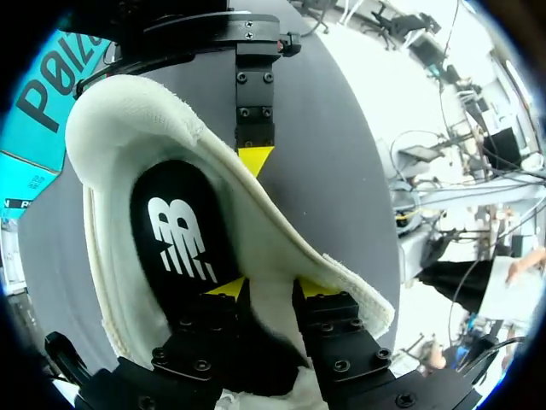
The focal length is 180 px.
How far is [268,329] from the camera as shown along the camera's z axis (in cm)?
12.1

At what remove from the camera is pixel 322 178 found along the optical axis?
15.7 cm

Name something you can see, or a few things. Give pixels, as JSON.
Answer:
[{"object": "black insole", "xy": [171, 240]}]

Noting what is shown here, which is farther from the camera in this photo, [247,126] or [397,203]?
[397,203]

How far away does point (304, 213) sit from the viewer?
0.493 ft

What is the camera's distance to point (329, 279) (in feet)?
0.29

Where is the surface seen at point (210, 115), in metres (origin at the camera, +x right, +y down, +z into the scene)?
(-0.057, -0.085, 0.141)

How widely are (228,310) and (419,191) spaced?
3.249 ft

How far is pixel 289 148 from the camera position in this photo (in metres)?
0.15

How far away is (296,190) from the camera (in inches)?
5.93

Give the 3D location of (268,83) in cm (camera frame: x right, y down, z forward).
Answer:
(-0.3, -6.7, 7.9)

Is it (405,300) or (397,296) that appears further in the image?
(405,300)

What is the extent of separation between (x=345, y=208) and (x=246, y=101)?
0.13 meters

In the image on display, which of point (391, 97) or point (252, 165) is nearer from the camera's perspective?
point (252, 165)

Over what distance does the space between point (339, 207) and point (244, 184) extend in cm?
11.0

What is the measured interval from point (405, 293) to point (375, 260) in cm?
147.8

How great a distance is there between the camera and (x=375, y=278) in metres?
0.16

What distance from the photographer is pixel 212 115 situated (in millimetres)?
142
